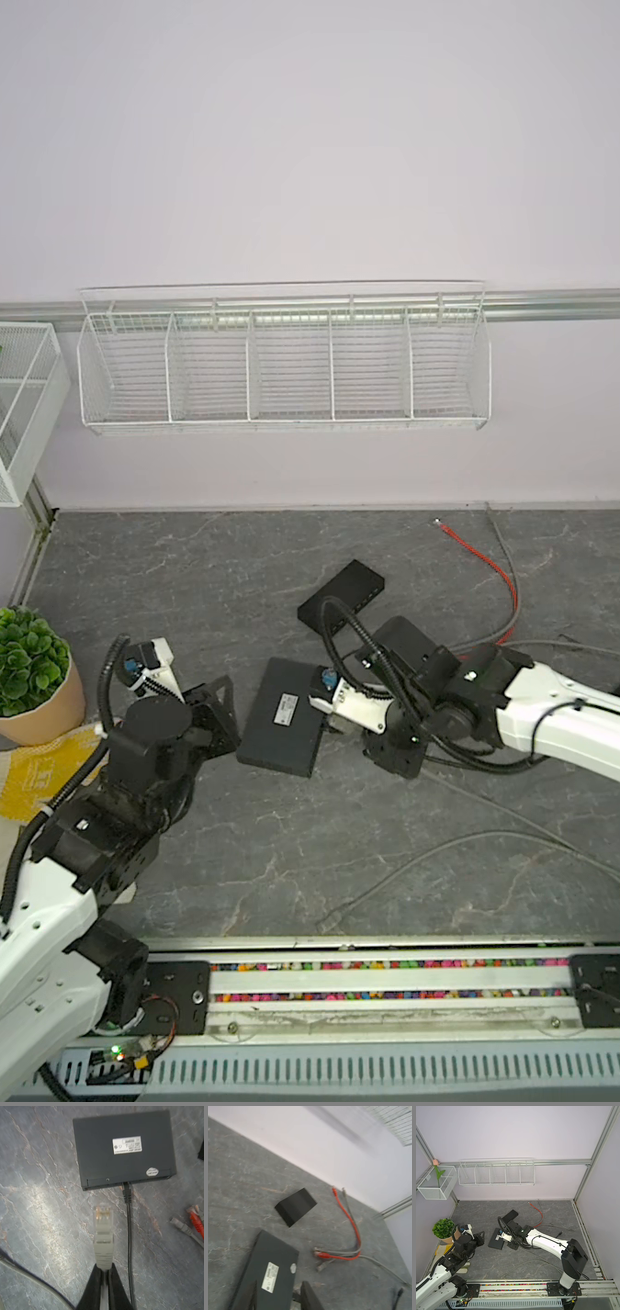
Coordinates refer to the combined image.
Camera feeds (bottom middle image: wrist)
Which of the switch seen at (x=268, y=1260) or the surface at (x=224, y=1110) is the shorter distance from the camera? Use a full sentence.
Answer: Between the switch seen at (x=268, y=1260) and the surface at (x=224, y=1110), the one closer to the camera is the switch seen at (x=268, y=1260).
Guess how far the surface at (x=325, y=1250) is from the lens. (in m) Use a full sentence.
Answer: Along the camera's viewing axis, the surface at (x=325, y=1250) is 0.412m out.
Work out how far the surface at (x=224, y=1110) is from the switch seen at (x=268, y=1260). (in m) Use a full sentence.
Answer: The straight-line distance between the surface at (x=224, y=1110) and the switch seen at (x=268, y=1260) is 0.458m.
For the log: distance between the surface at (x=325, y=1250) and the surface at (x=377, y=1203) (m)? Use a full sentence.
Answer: The segment joining the surface at (x=325, y=1250) and the surface at (x=377, y=1203) has a length of 0.570m.
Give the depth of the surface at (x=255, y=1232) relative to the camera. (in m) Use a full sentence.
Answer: Relative to the camera, the surface at (x=255, y=1232) sits at a depth of 0.301m.
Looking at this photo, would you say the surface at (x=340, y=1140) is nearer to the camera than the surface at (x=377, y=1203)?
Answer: Yes
